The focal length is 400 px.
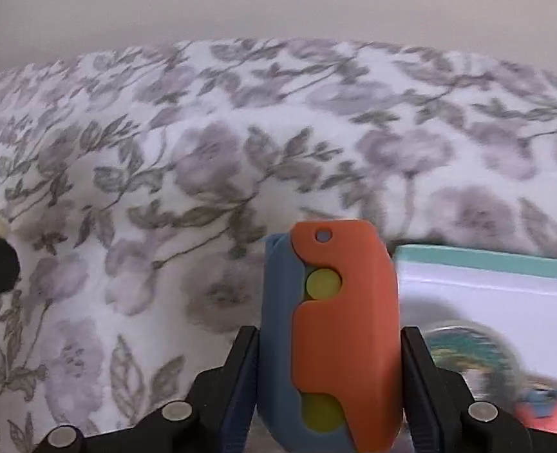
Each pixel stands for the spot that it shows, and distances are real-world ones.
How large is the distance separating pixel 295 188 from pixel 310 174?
0.050 feet

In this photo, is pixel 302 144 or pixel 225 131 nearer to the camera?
pixel 302 144

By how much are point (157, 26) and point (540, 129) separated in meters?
0.474

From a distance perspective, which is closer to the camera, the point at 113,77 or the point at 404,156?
the point at 404,156

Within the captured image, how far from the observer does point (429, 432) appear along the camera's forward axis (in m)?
0.072

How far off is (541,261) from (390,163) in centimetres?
13.0

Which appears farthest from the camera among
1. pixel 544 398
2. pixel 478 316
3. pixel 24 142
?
pixel 24 142

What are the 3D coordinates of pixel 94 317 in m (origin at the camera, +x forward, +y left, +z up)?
(0.256, 0.132, -0.063)

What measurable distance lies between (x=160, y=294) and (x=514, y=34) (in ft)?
1.304

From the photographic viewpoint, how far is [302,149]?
0.984ft

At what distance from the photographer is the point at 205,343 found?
0.229 metres

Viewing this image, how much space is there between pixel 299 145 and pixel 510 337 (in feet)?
0.670

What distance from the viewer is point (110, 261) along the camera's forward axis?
0.922 feet

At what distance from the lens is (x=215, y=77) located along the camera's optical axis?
392 mm

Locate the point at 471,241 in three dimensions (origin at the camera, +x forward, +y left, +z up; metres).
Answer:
(0.227, -0.120, -0.009)

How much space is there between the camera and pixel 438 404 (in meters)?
0.076

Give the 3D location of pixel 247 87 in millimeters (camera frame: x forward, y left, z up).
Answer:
(368, 32, 134)

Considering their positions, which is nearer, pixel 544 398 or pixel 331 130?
pixel 544 398

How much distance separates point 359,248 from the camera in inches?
4.41

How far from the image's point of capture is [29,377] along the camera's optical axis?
23.7 centimetres

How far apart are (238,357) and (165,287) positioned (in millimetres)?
169

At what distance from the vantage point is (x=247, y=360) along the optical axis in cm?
10.2

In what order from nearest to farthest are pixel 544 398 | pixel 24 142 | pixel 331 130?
pixel 544 398, pixel 331 130, pixel 24 142
